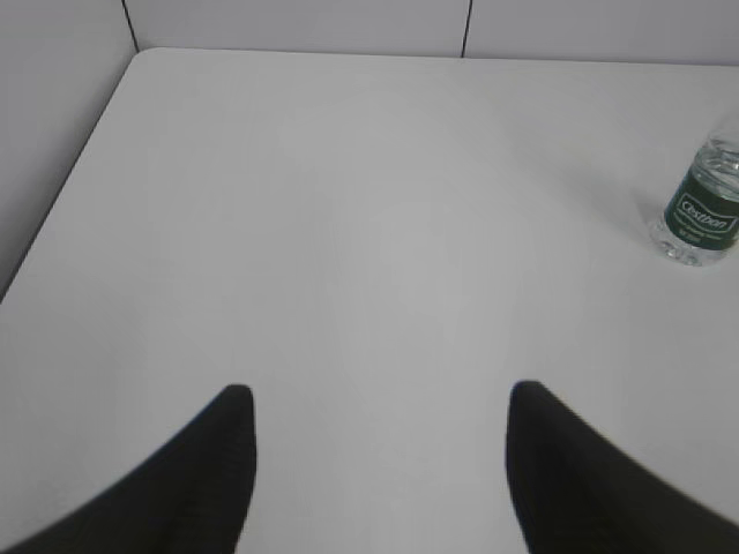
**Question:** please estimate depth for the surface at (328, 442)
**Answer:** Around 14 inches.

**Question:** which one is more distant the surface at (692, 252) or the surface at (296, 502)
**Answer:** The surface at (692, 252).

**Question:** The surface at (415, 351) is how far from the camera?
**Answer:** Around 16 inches.

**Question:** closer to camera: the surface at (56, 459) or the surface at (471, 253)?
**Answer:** The surface at (56, 459).

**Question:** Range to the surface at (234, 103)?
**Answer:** Around 24 inches.

